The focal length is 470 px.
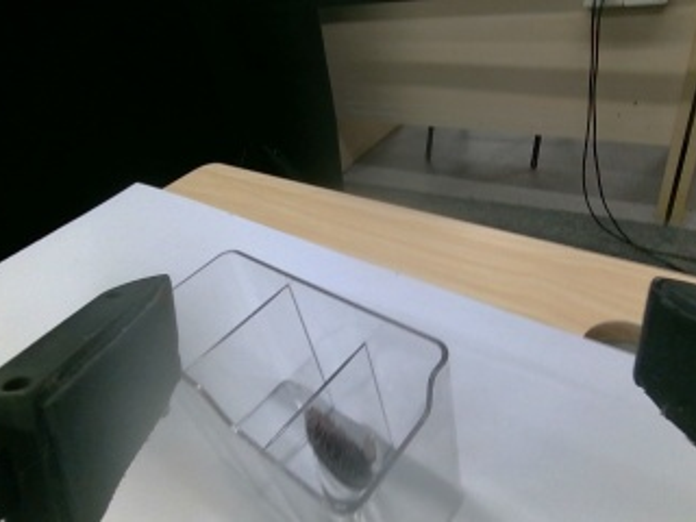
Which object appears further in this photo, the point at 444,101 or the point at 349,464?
the point at 444,101

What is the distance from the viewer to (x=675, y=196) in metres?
1.25

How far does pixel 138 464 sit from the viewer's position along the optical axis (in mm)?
266

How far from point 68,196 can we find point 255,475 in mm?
1218

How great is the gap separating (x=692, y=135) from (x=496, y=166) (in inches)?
27.64

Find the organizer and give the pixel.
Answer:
(338, 368)

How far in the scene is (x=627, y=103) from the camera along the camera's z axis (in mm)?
1158

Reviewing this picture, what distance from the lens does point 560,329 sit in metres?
0.28

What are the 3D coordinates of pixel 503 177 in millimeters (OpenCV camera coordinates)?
(565, -304, 1696)

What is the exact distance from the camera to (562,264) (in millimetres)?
349

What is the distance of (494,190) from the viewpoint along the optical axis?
1.64 meters

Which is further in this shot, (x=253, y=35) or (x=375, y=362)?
(x=253, y=35)

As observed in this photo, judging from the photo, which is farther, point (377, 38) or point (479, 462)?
point (377, 38)

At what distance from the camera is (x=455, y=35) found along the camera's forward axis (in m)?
1.31

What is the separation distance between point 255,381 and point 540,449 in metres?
0.14

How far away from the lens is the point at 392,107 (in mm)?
1581

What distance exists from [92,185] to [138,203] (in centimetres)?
83.4

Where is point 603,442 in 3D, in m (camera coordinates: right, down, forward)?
(0.121, 0.086, 0.218)
